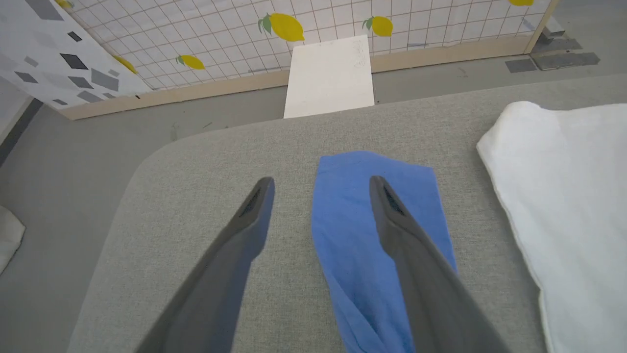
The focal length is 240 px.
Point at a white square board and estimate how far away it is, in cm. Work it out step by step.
Position in the image: (329, 86)
Edges: (288, 82), (370, 70)
Size in pixels = √((370 - 288)² + (82 - 70)²) = 83 px
Actual size ≈ 22.0 cm
Distance = focal length × actual size / size in pixels = 240 × 22.0 / 83 = 63.6 cm
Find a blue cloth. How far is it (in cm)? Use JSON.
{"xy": [358, 265], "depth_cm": 18.9}
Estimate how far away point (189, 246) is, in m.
0.240
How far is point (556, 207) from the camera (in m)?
0.175
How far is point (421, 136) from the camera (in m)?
0.237
